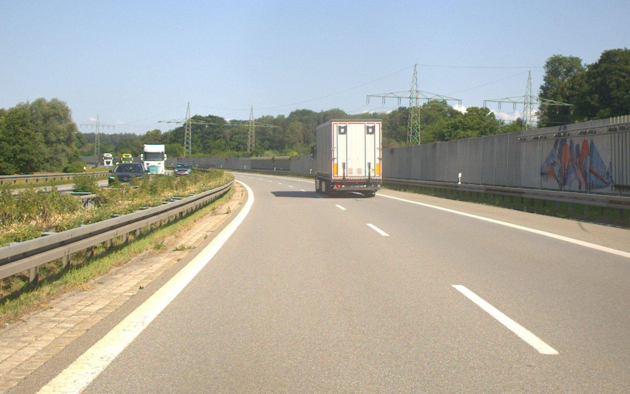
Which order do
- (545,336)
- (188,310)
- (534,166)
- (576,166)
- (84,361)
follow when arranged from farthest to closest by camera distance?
(534,166), (576,166), (188,310), (545,336), (84,361)

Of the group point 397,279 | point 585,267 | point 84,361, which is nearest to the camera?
point 84,361

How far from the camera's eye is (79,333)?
11.5m

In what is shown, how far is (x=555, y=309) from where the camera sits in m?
13.3

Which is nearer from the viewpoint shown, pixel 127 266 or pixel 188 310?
pixel 188 310

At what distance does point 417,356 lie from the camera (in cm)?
1002

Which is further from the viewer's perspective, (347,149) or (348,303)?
(347,149)

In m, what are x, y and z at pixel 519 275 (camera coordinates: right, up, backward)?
(2.87, -1.10, -17.58)

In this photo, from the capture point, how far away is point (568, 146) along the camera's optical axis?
1959 inches

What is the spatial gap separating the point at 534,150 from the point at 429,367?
4761 cm

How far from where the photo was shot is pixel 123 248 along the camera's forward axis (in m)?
20.6

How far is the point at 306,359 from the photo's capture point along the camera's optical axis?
9.93 meters

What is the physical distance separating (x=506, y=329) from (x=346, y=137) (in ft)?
165

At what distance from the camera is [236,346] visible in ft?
34.7

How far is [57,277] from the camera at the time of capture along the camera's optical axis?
50.2 feet

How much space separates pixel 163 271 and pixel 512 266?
529cm

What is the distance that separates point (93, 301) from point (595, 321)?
561cm

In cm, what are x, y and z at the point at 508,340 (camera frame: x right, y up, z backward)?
(170, -125, -1099)

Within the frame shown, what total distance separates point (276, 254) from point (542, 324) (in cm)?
1023

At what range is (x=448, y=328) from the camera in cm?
1179

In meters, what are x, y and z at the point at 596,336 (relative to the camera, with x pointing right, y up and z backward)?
(2.52, -1.24, -11.25)

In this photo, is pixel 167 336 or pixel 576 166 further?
pixel 576 166

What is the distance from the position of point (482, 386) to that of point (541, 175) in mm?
46679
